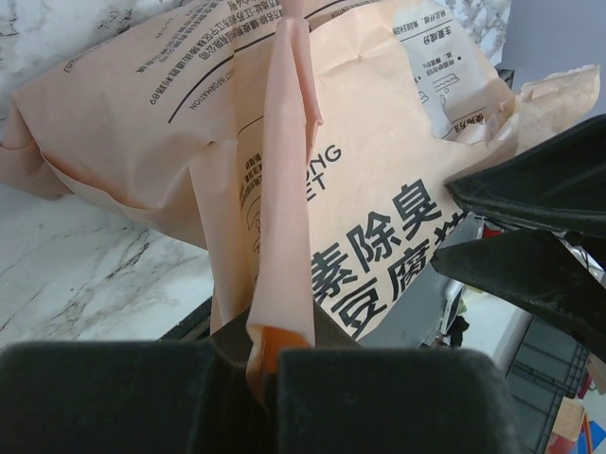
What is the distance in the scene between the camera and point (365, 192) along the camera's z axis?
0.159 m

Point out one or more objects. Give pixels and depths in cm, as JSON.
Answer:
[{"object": "peach litter bag", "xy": [379, 189], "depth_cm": 16.2}]

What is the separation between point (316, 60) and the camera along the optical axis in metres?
0.138

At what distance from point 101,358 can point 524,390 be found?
9.997 feet

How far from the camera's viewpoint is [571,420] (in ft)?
7.634

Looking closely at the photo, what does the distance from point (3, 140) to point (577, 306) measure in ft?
0.912

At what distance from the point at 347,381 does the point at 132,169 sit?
0.410 feet

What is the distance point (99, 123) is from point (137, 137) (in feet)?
0.065

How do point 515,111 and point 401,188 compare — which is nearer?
point 401,188

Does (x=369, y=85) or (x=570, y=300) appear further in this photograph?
(x=570, y=300)

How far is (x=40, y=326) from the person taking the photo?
193mm

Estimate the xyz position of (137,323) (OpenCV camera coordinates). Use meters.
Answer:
(-0.109, 0.060, 0.240)

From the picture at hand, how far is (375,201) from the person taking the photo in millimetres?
162

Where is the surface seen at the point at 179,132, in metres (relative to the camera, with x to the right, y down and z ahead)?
(-0.042, -0.033, 0.122)

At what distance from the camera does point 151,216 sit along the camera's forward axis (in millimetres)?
139

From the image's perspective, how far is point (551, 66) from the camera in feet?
2.071

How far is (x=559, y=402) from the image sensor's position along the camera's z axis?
231.7 cm

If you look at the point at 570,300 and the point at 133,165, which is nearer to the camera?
the point at 133,165
